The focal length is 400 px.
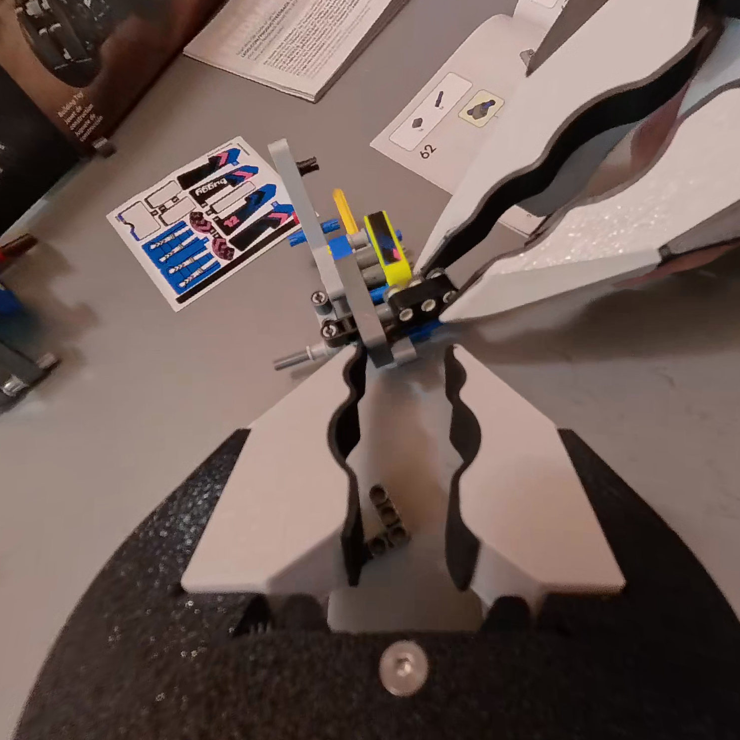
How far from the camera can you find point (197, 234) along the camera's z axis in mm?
220

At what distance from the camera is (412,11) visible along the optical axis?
0.27 m

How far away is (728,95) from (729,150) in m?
0.01

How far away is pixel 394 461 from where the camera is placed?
0.518ft

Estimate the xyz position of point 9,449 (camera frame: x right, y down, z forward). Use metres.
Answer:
(-0.151, 0.035, 0.185)

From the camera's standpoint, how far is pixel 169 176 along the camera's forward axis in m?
0.24

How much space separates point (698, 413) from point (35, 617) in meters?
0.26

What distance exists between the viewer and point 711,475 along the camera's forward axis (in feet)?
0.45

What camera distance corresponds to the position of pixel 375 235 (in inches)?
5.67

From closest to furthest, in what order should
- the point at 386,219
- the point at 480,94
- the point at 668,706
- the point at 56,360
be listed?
the point at 668,706, the point at 386,219, the point at 56,360, the point at 480,94

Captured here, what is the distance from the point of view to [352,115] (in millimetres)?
240

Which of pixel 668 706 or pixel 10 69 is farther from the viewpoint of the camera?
pixel 10 69

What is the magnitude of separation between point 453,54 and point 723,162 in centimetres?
21.4

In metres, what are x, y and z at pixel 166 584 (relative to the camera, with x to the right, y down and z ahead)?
(-0.031, 0.034, 0.065)

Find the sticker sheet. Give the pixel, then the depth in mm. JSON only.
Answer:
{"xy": [204, 223], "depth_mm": 222}

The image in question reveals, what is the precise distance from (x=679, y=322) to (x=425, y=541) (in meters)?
0.14

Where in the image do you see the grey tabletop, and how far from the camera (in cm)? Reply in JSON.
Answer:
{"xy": [84, 457], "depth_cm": 17.8}

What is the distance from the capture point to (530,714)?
4.2 cm

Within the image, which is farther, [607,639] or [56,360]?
[56,360]
